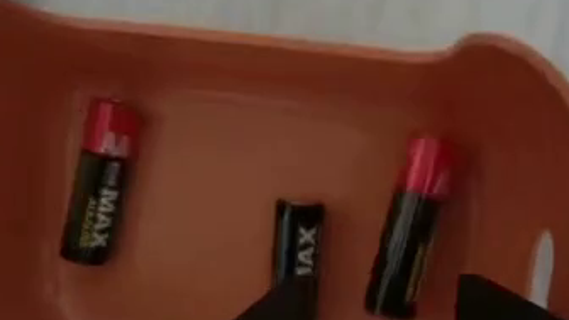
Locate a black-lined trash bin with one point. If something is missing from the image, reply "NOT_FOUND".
NOT_FOUND

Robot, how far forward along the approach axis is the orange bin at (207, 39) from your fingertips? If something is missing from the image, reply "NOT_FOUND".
3.7 centimeters

